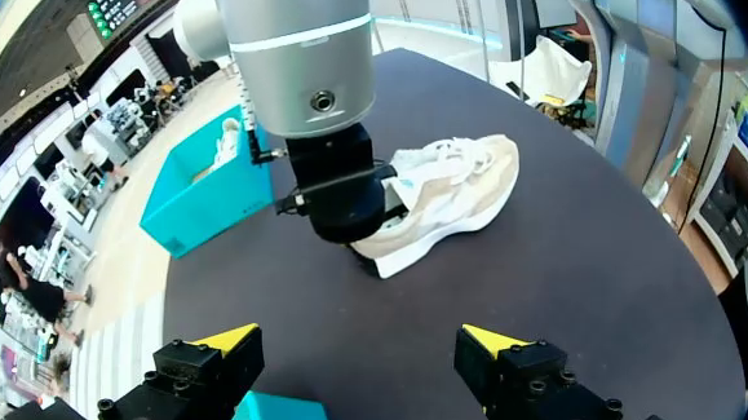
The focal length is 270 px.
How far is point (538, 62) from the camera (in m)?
1.161
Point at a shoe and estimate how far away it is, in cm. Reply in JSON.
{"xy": [454, 186], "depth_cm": 33.7}
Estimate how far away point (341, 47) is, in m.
0.131
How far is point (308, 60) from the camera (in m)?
0.131
